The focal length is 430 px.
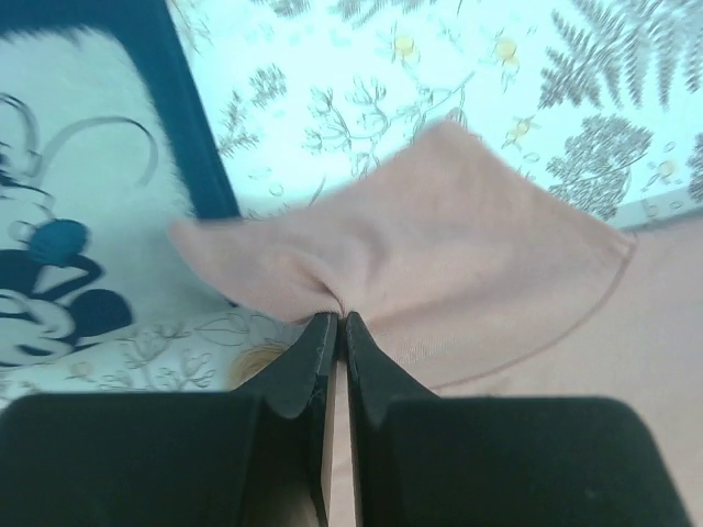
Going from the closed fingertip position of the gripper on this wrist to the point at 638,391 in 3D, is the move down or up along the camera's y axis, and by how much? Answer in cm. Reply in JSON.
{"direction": "down", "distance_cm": 5.2}

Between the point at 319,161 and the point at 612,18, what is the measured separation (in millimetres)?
190

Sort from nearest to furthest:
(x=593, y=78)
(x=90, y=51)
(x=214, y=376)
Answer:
(x=90, y=51), (x=214, y=376), (x=593, y=78)

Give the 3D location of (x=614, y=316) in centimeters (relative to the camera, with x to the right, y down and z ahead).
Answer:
(15.1, 2.7, 23.7)

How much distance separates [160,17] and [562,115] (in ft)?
0.704

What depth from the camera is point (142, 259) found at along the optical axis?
188 millimetres

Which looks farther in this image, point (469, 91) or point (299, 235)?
point (469, 91)

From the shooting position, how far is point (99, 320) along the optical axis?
0.607ft

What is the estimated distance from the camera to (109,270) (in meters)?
0.186

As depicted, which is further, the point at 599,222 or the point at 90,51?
the point at 599,222

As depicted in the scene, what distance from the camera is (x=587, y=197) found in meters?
0.247

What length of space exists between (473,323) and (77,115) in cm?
20.6

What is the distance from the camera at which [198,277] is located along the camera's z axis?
193 millimetres

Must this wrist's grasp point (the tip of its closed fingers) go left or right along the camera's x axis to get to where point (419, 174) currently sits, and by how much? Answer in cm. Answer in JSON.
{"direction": "right", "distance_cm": 4.1}

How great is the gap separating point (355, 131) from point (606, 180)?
151mm

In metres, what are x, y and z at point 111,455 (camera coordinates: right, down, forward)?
(-0.017, 0.014, 0.031)

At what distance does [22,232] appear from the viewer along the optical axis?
0.587 feet

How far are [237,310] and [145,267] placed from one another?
0.050 metres

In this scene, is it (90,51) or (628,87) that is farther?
(628,87)

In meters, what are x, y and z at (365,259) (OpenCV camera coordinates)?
(0.010, -0.003, 0.190)

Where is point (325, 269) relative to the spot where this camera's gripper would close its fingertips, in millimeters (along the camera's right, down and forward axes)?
(-5, -17, 23)

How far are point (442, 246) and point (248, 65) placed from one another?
0.430ft

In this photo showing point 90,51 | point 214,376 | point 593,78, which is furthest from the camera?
point 593,78

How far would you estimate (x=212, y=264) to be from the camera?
0.180 m

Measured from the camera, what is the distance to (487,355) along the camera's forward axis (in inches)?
8.95

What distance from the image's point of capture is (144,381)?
213 millimetres

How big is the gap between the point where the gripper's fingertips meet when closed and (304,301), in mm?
21
